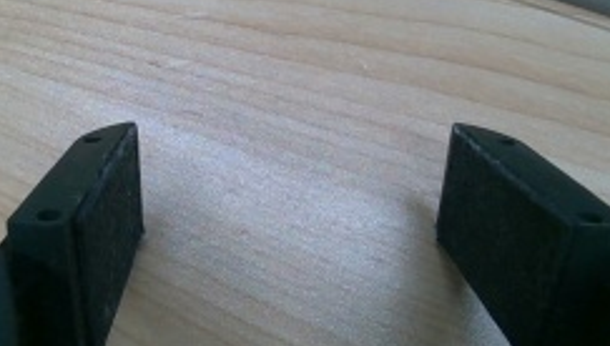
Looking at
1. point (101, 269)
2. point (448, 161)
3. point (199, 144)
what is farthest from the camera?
point (199, 144)

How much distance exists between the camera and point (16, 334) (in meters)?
0.048

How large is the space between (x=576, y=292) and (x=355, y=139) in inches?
2.20

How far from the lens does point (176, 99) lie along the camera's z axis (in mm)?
118

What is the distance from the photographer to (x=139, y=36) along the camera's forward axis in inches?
4.91

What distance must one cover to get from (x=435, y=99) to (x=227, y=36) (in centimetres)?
5.0

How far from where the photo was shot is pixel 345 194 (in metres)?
0.111

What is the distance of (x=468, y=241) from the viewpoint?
0.089m

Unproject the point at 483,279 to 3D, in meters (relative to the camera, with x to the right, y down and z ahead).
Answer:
(0.026, 0.016, 0.085)

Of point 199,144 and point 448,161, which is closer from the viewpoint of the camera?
point 448,161

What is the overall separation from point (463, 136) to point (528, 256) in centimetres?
2.2

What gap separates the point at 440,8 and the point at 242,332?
9.1 centimetres

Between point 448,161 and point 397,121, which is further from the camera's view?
point 397,121

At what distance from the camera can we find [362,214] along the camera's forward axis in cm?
11.0

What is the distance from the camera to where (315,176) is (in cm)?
11.2

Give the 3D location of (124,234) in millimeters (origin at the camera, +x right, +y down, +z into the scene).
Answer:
(-27, 9, 79)

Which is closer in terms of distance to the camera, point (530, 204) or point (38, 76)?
point (530, 204)

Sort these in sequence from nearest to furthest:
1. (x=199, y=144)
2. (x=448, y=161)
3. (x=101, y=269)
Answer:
(x=101, y=269) → (x=448, y=161) → (x=199, y=144)

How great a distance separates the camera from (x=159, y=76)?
0.120m

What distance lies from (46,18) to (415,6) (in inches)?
3.56

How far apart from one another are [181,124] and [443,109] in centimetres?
5.7

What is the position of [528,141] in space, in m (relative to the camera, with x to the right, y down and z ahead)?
(0.047, -0.007, 0.121)

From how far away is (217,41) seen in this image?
12.6 centimetres
